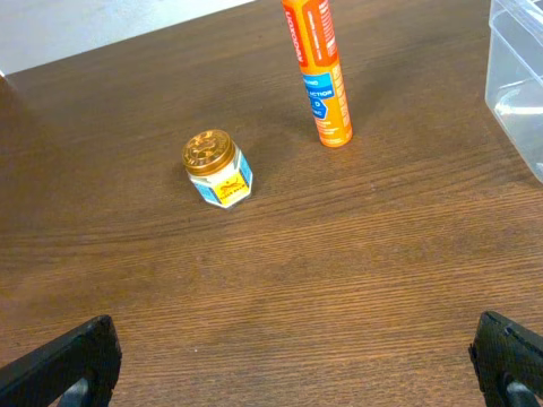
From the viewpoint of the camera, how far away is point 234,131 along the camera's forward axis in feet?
1.179

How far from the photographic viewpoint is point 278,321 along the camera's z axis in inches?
8.86

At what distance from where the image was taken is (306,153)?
0.310 m

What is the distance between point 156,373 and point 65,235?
0.176m

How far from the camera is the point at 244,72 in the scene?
0.424 meters

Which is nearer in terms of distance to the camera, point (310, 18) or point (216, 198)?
point (310, 18)

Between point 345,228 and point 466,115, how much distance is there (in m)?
0.138

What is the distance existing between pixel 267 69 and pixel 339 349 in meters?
0.318

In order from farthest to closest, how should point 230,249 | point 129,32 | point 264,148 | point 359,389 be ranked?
point 129,32 > point 264,148 > point 230,249 > point 359,389

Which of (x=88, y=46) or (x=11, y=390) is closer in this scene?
(x=11, y=390)

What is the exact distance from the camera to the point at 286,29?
459 mm

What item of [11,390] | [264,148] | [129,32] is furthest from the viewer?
[129,32]

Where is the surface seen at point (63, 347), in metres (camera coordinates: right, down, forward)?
(-0.042, 0.030, 0.078)

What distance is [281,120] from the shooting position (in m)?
0.349

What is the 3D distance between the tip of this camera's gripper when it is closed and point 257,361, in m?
0.134

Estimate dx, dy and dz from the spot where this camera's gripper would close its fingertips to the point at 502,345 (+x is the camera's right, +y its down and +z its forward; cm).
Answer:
(4.6, -0.2, -1.7)

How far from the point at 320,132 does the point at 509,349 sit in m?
0.242

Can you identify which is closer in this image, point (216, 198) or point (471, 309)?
point (471, 309)

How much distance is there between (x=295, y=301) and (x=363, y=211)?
3.08 inches

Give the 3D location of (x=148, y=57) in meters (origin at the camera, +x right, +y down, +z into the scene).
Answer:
(-0.173, -0.208, 0.534)

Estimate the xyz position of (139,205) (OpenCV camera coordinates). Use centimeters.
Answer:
(-11.6, 0.2, 33.5)

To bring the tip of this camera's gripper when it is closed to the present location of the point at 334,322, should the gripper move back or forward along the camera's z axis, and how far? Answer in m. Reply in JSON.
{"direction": "forward", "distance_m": 0.118}

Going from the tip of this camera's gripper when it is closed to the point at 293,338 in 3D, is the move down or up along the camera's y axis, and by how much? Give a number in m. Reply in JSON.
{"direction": "down", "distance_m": 0.046}

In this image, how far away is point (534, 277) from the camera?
19.1 centimetres

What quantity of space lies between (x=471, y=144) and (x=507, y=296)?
0.120 m

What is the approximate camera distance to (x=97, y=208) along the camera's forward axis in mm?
351

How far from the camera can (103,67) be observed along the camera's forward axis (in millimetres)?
559
